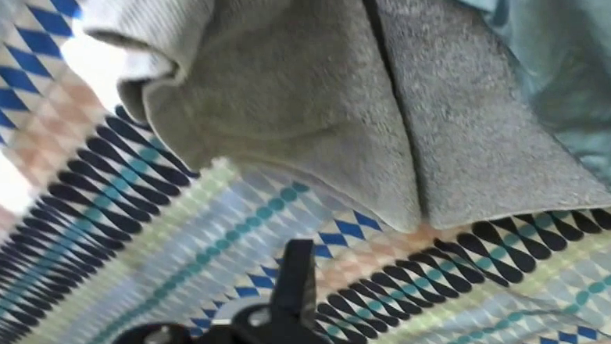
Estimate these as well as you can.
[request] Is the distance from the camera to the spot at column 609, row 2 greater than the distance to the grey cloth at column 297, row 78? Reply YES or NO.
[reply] NO.
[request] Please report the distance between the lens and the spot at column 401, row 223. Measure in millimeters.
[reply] About 495 millimeters from the camera.
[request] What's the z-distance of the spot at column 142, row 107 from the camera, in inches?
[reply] It's 14 inches away.
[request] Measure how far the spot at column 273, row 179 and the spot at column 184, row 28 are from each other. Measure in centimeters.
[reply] The distance is about 26 centimeters.
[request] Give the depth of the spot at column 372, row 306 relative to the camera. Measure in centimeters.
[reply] The spot at column 372, row 306 sits about 65 centimeters away.
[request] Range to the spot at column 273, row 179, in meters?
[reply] It's roughly 0.54 meters from the lens.
